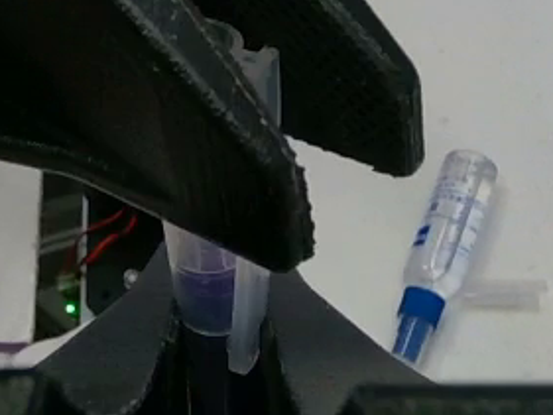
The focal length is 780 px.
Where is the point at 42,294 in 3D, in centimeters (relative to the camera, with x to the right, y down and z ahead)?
(-16.0, 5.9, 52.7)

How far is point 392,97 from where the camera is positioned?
0.280ft

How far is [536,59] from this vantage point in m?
0.516

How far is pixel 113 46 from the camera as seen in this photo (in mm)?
74

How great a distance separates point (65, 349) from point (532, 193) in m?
0.414

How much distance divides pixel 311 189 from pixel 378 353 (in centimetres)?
42.2

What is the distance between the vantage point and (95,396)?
2.92 inches

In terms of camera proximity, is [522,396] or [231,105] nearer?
[522,396]

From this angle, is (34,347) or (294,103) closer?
(294,103)

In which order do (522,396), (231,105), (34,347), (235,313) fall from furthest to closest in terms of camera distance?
(34,347), (235,313), (231,105), (522,396)

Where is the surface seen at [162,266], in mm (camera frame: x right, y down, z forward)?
(-18, 9, 121)

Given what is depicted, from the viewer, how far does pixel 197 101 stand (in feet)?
0.240

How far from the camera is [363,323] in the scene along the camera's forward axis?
453 mm

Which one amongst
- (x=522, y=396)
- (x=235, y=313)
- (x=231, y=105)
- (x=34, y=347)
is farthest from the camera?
(x=34, y=347)

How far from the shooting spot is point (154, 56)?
0.072 m

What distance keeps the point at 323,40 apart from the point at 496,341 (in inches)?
14.54

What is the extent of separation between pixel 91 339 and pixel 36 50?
1.36 inches

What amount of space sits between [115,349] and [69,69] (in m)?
0.032

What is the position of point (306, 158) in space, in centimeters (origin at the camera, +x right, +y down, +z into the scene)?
(1.9, -3.4, 52.9)

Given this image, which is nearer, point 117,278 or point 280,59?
point 280,59

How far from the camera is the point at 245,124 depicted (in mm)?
74

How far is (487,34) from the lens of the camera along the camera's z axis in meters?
0.540
